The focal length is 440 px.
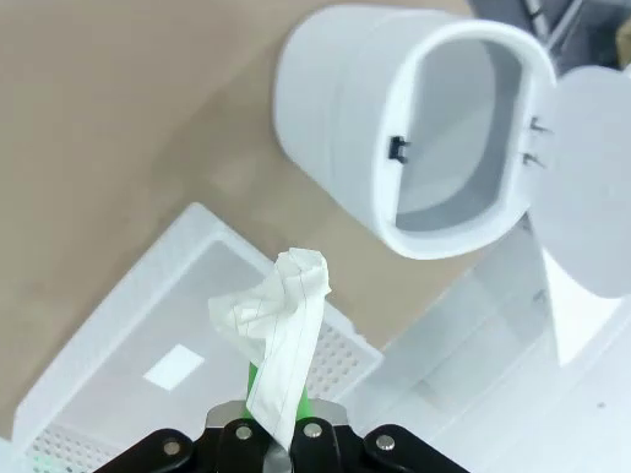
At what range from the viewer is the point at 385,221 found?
21.9 cm

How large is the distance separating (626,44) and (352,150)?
1989 mm

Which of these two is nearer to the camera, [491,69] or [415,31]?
[415,31]

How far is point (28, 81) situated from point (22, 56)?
17 mm

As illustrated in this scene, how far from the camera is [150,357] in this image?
0.363 metres

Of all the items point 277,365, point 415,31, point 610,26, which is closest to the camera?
point 277,365

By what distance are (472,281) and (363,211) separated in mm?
1526

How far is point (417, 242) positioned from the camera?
0.240 meters

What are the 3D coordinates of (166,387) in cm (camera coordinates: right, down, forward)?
(-14.0, 14.2, 38.7)

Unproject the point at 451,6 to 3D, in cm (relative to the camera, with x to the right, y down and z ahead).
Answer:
(11.5, -19.1, 32.6)

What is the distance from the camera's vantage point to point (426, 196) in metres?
0.311

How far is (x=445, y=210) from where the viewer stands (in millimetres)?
289

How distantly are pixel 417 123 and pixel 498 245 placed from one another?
144.1 cm

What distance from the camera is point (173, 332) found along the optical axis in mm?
360

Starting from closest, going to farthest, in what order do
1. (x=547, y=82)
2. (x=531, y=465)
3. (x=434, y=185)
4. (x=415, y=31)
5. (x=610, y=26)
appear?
(x=415, y=31)
(x=547, y=82)
(x=434, y=185)
(x=531, y=465)
(x=610, y=26)

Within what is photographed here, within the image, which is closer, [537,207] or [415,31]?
[415,31]

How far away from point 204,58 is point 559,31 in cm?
181.2

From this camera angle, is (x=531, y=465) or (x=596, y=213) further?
(x=531, y=465)

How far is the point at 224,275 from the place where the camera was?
35.0 cm

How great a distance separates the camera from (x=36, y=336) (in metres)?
0.306

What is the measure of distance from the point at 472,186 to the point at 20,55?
0.309 m

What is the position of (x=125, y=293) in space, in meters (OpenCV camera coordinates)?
(-0.135, 0.040, 0.297)

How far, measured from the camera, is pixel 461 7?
0.330 meters
